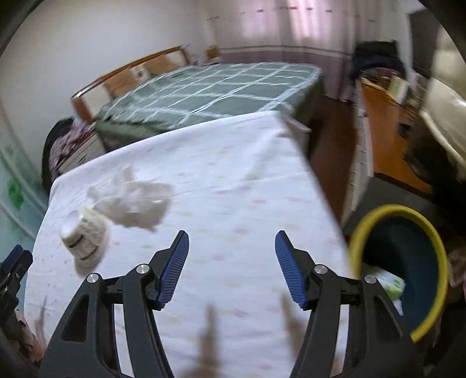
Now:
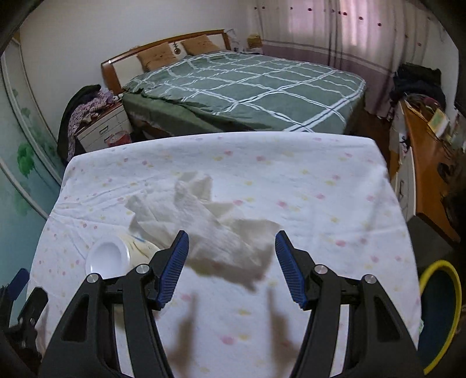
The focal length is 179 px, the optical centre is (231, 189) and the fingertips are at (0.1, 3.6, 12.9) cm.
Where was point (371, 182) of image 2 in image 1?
[260, 143]
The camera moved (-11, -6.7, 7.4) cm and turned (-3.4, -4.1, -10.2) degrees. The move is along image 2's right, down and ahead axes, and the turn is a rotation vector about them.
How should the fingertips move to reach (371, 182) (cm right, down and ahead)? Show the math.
Match in image 1: (260, 143)
Lens distortion: too large to triangulate
Depth ≈ 18.6 cm
Right of the camera ≈ 18.8 cm
Down from the camera ≈ -1.0 cm
From the fingertips = (right, down, depth) - fingertips = (18.8, -1.0, 18.6) - (0.1, 3.6, 12.9) = (18.7, -4.6, 5.7) cm
Between the fingers? no
